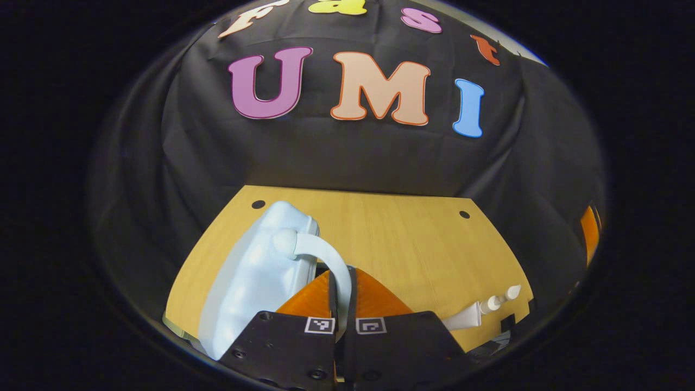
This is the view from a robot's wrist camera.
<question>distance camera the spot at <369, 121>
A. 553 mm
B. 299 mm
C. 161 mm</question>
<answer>A</answer>
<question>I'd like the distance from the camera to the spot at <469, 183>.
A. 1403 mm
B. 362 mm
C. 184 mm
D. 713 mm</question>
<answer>D</answer>
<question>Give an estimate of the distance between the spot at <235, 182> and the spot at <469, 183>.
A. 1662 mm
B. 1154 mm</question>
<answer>B</answer>
